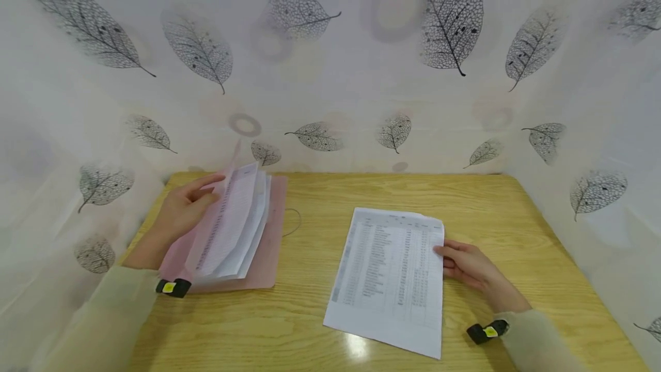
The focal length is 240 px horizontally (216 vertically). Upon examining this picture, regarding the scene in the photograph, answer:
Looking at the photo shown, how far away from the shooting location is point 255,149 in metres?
0.625

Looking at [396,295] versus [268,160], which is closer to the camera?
[396,295]

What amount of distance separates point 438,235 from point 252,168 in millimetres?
460

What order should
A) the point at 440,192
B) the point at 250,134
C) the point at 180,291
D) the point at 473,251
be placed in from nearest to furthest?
the point at 180,291, the point at 473,251, the point at 250,134, the point at 440,192

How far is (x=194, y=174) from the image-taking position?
710mm

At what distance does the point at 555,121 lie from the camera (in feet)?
1.867

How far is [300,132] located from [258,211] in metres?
0.226

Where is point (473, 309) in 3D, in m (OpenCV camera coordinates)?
(0.269, 0.259, 0.462)

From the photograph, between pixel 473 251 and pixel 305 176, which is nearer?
pixel 473 251

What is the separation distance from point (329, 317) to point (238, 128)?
1.584 ft

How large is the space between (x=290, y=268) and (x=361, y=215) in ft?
0.702

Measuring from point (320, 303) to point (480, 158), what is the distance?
574 mm

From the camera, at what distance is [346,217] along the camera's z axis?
1.996 feet

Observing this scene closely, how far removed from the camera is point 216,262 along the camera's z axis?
417mm

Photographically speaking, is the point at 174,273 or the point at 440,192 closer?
the point at 174,273

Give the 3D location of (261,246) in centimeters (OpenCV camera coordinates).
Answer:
(-15.1, 14.5, 52.9)

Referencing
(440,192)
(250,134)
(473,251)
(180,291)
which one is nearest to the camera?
(180,291)

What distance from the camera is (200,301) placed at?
0.472 meters

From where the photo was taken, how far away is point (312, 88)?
48.4 cm

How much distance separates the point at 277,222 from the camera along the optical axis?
56.0cm

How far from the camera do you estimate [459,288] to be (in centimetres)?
49.8

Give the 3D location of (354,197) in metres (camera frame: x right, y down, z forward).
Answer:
(0.062, 0.036, 0.649)

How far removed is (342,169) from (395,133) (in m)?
0.187
